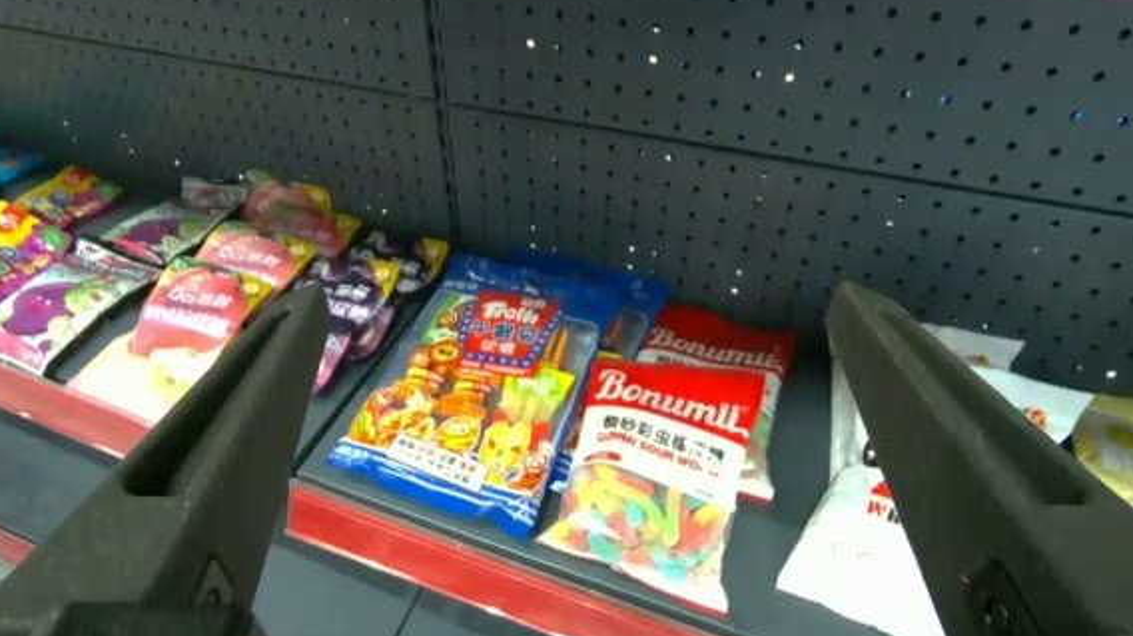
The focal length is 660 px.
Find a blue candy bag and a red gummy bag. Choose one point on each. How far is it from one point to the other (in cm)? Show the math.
Blue candy bag: at (483, 387), depth ≈ 50.4 cm
Red gummy bag: at (675, 459), depth ≈ 45.2 cm
Gap in the image plane ≈ 14.2 cm
Depth gap = 50.4 - 45.2 = 5.2 cm
Distance = √(gap in the image plane² + depth gap²) = √(14.2² + 5.2²) = 15.1 cm
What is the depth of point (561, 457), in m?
0.48
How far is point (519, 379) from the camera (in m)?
0.51
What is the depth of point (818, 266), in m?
0.56
